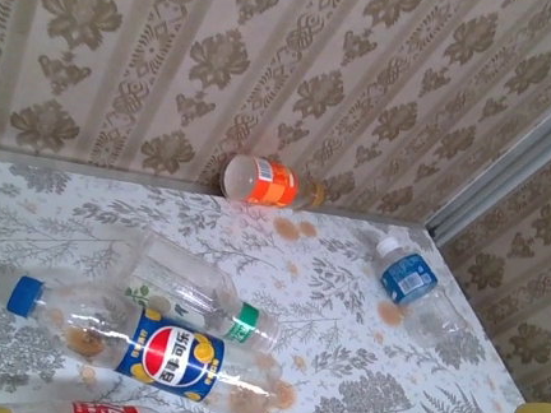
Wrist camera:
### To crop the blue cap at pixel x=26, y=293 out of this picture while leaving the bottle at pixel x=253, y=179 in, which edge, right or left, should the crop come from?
left

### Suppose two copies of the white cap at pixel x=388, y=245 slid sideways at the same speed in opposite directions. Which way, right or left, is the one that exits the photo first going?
right

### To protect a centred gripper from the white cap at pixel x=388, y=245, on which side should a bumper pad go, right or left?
right

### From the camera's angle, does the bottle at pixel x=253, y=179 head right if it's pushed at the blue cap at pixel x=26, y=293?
no

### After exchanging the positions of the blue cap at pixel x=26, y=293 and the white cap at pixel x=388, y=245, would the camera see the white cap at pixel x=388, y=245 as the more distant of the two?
no

